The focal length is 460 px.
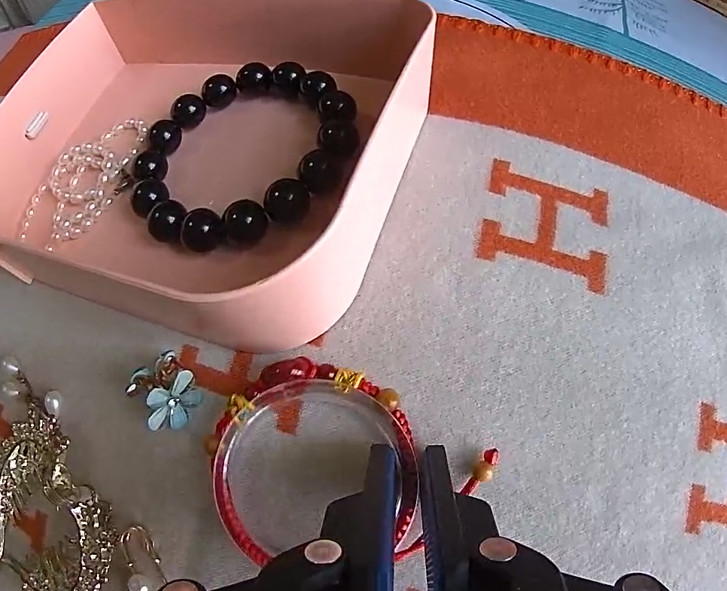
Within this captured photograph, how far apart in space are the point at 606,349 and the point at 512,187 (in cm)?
6.7

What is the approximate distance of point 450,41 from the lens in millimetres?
194

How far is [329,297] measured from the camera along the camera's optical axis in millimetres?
127

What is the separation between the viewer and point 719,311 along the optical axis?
135 mm

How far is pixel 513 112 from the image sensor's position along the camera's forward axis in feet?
0.573

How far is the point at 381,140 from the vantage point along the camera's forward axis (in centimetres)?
11.7

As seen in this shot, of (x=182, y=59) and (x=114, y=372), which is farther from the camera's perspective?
(x=182, y=59)

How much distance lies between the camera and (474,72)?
185 mm

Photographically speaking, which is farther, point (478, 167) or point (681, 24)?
point (681, 24)

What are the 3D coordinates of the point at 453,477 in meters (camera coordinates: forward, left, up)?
(0.123, -0.025, -0.052)

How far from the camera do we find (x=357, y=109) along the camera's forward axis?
165 millimetres

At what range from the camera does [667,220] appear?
0.495 feet

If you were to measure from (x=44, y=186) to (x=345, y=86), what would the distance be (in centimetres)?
15.0

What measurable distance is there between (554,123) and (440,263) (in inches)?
3.35

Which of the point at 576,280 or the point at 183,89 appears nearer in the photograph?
the point at 576,280

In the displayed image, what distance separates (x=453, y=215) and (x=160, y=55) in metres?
0.175

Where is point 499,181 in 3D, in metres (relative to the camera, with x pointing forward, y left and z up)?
(0.161, -0.049, 0.043)

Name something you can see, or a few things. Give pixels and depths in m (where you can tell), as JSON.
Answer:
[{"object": "clear bangle", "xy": [308, 428]}, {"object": "black bead bracelet", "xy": [240, 156]}, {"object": "blue flower charm", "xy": [172, 399], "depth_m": 0.130}, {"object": "small pearl strand", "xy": [89, 187]}, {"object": "gold hair comb", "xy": [44, 510], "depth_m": 0.127}, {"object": "red cord bracelet", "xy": [300, 376]}]
